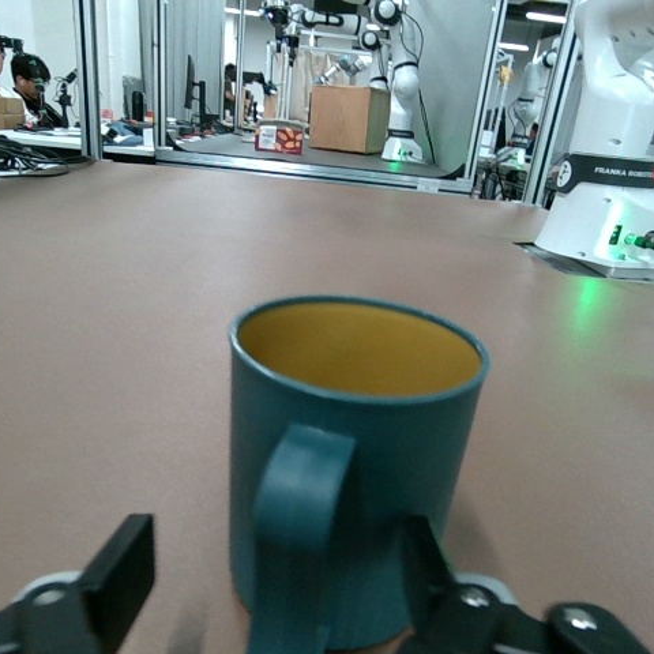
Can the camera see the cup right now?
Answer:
yes
